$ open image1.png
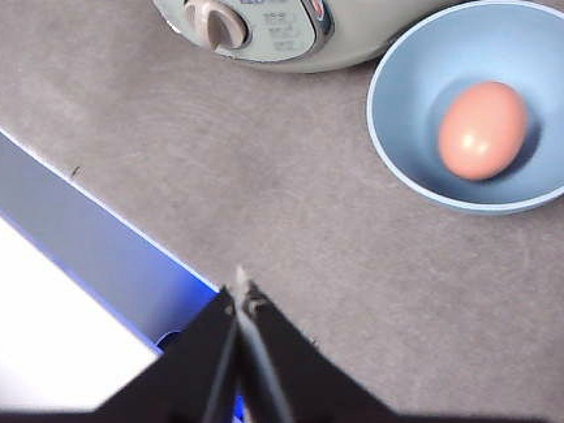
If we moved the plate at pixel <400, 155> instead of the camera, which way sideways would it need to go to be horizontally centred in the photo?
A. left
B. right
A
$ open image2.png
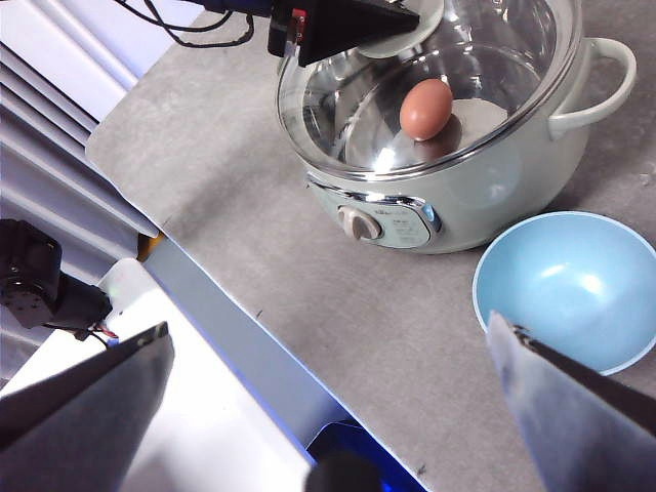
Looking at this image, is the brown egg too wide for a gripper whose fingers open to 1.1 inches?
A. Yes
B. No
A
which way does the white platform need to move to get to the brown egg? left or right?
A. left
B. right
B
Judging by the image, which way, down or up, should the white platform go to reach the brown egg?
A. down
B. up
B
